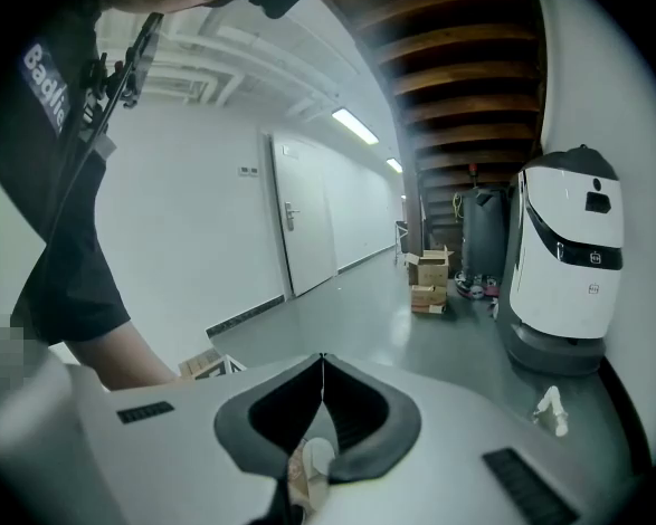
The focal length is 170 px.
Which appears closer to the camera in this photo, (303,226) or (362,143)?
(303,226)

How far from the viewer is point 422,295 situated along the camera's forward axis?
1.229 metres

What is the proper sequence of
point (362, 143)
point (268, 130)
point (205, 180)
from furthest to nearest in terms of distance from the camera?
point (362, 143) > point (268, 130) > point (205, 180)

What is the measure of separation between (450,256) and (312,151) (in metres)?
2.369

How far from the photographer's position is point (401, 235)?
2824mm

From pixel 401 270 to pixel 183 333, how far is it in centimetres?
275.0

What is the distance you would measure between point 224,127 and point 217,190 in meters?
0.642

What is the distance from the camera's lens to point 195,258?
46.09 inches

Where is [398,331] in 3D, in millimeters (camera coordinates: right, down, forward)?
(496, 480, 1091)

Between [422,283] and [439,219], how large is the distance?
57.21 inches

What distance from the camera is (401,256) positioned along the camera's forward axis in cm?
319.4

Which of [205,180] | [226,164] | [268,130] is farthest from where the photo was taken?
[268,130]

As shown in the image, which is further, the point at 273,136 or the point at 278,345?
the point at 273,136

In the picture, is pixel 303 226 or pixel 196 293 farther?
pixel 303 226

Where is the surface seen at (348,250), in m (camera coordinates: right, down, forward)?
(0.340, -0.199, 2.857)

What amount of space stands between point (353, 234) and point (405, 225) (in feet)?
2.984

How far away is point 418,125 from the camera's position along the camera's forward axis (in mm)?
1158

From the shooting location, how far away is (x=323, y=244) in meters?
2.355

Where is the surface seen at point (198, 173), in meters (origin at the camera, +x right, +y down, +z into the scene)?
(-1.071, -0.752, 1.129)

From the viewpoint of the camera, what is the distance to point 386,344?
38.49 inches

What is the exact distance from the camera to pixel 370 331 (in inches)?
45.01

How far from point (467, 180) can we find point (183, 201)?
265.1 cm

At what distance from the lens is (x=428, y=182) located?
5.452ft
